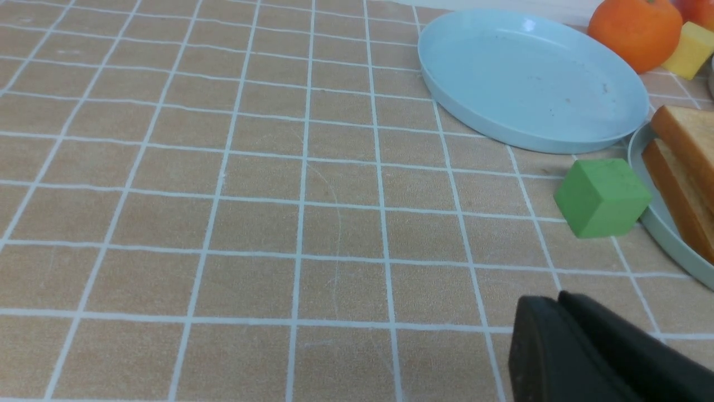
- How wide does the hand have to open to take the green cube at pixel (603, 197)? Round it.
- 5 cm.
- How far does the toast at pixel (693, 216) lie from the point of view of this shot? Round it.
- 31 cm.
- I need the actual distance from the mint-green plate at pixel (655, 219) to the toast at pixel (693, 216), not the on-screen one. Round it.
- 3 cm.
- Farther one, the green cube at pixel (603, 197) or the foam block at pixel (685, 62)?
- The foam block.
